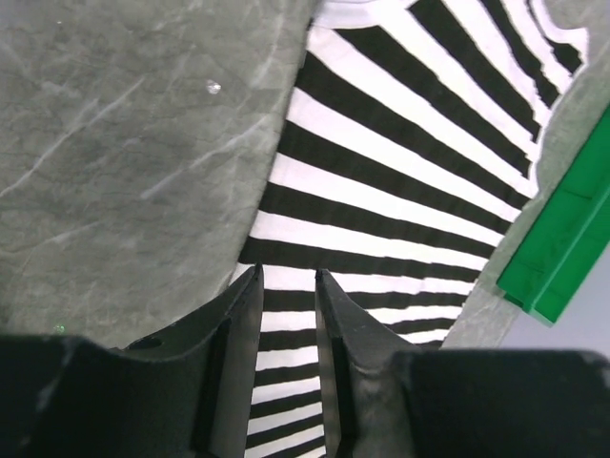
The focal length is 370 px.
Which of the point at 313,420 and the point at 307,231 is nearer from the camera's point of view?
the point at 307,231

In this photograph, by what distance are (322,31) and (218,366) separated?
198 millimetres

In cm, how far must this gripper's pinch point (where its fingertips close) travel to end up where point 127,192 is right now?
9.6

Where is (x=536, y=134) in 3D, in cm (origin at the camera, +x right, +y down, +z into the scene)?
(27.5, -11.5, 43.6)

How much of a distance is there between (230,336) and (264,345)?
0.729 feet

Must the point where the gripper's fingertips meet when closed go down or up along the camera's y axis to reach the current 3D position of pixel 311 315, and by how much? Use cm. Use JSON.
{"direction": "down", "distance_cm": 5.3}

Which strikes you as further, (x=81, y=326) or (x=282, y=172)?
(x=282, y=172)

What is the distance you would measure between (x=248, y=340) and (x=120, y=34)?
0.136 m

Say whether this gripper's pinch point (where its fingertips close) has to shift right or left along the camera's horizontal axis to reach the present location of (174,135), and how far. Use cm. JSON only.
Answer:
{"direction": "left", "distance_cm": 5.8}

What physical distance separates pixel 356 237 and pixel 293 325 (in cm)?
9.0

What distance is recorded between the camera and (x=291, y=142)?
23.0 cm

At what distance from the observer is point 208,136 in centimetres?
19.6

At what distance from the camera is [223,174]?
0.694 ft

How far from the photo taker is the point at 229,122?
0.200 metres

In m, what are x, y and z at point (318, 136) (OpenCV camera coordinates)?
(0.010, -0.061, 0.241)

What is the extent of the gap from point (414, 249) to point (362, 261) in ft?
0.245

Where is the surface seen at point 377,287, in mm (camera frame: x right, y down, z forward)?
(73, 55, 366)

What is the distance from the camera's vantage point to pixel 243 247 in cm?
24.3

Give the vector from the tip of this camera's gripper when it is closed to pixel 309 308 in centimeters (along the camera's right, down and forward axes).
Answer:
(1.1, 4.5, 15.6)

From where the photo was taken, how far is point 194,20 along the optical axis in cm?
16.9

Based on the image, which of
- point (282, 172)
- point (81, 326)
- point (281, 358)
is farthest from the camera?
point (281, 358)

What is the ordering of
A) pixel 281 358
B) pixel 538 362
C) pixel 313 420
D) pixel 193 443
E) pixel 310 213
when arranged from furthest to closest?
pixel 313 420
pixel 281 358
pixel 310 213
pixel 193 443
pixel 538 362

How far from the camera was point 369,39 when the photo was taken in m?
0.232

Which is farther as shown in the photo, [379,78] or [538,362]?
[379,78]

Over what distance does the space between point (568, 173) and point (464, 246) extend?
25.3 cm

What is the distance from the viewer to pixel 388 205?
0.318 m

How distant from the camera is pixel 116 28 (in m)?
0.153
